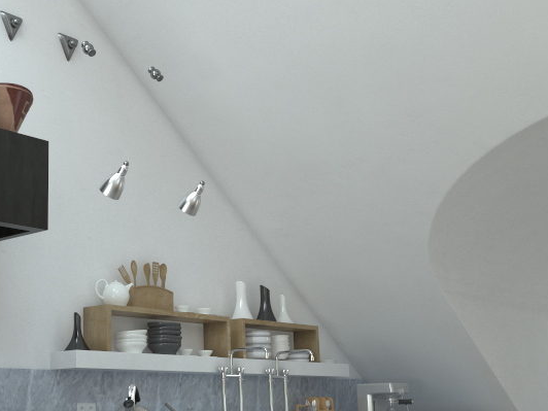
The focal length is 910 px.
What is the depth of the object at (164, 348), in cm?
552.7
